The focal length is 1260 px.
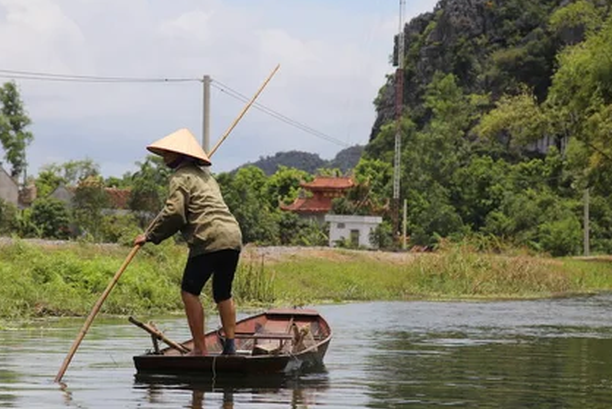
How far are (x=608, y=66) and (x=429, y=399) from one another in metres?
37.0

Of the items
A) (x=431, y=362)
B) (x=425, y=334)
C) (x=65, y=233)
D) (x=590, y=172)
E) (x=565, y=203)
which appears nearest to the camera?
(x=431, y=362)

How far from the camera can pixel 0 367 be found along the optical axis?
10763 mm

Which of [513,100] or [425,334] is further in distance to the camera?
[513,100]

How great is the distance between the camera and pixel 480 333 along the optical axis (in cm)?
1770

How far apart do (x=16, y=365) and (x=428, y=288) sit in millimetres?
22047

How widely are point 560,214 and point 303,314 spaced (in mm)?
61815

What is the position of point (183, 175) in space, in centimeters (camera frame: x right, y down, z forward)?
(-100, -24, 1022)

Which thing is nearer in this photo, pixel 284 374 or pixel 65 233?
pixel 284 374

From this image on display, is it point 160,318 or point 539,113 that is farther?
point 539,113

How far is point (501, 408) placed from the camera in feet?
28.4

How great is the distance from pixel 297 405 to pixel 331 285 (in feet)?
70.8

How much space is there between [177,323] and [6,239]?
10507mm

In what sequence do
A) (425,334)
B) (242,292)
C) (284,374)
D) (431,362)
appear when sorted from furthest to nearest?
(242,292)
(425,334)
(431,362)
(284,374)

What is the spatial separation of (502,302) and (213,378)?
62.6 ft

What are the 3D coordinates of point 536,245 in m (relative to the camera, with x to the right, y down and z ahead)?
(12.46, 2.22, 68.33)

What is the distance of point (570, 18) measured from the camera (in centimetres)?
5205

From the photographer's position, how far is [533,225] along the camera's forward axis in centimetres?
7518

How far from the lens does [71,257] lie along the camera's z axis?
846 inches

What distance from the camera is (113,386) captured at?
9559mm

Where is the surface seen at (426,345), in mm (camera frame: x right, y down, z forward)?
(1458, 1697, 15215)

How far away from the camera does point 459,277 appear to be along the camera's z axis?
32676 millimetres

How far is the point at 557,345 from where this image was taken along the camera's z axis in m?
15.7
